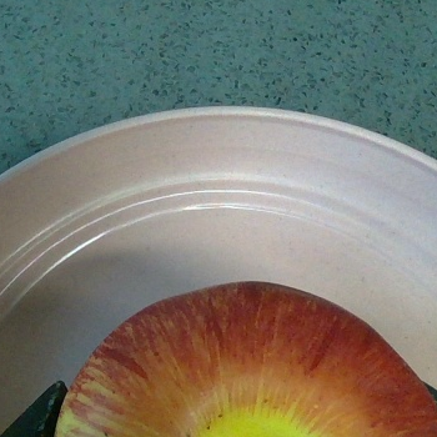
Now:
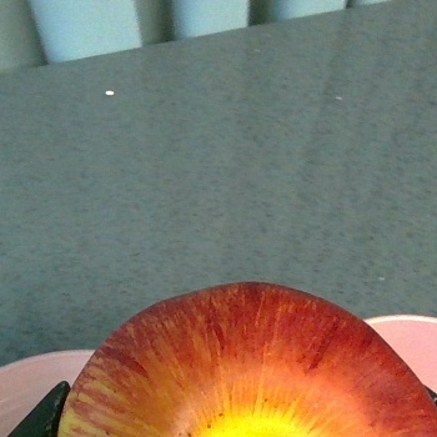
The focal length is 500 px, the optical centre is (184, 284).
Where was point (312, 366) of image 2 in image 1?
moved
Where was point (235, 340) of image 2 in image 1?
moved
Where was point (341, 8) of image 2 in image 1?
out of view
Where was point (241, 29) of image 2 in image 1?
out of view
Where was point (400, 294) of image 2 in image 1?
out of view
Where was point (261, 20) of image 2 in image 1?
out of view
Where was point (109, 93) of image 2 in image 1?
out of view
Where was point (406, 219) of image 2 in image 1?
out of view
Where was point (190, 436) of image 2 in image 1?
moved
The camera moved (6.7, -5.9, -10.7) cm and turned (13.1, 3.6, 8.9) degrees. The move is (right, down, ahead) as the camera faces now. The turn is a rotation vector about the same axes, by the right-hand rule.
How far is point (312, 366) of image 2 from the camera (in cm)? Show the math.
Match in image 1: it moved, so can't triangulate
Depth by eye ≈ 7.6 cm
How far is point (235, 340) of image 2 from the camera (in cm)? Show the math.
Match in image 1: it moved, so can't triangulate
Depth by eye ≈ 7.8 cm
